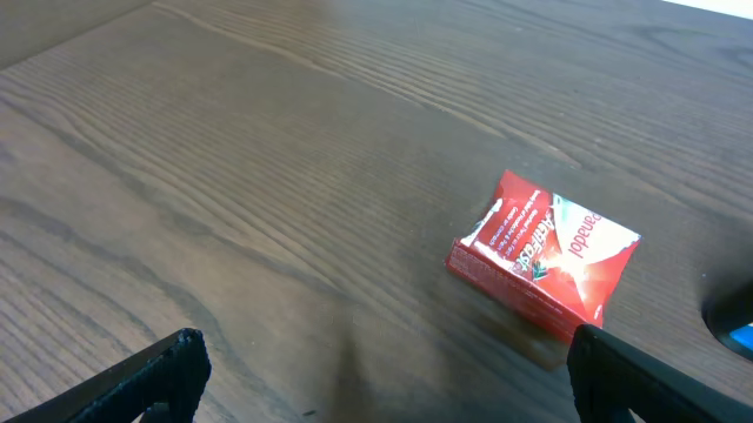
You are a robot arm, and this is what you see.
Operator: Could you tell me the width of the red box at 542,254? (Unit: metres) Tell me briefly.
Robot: I'd estimate 0.076 metres.
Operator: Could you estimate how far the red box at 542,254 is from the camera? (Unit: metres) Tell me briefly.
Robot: Somewhere near 0.203 metres.
